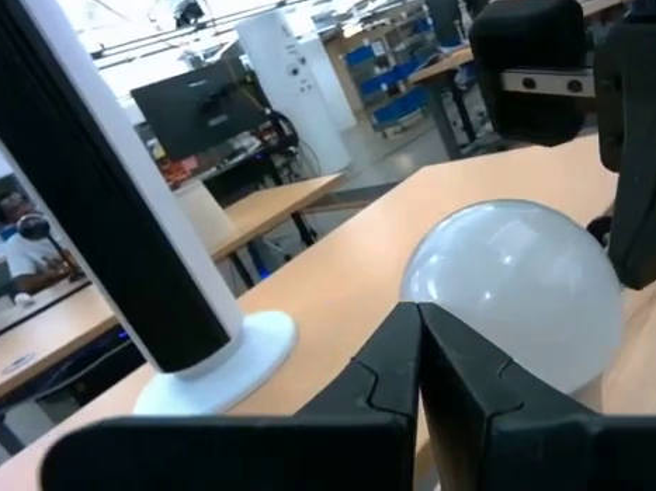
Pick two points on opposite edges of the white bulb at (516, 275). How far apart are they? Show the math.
Real span ≈ 5.5 cm
Edge pixels: (435, 228), (620, 336)
Span in pixels = √((620 − 435)² + (336 − 228)²) = 214 px
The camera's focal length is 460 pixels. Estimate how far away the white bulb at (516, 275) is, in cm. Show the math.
Depth = focal length × real span ÷ span in pixels = 460 × 5.5 ÷ 214 = 11.8 cm
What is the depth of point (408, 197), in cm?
123.6
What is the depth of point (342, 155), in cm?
514.2
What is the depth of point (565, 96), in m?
0.20
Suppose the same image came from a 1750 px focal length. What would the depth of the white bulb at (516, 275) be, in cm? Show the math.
Depth = focal length × real span ÷ span in pixels = 1750 × 5.5 ÷ 214 = 45.0 cm
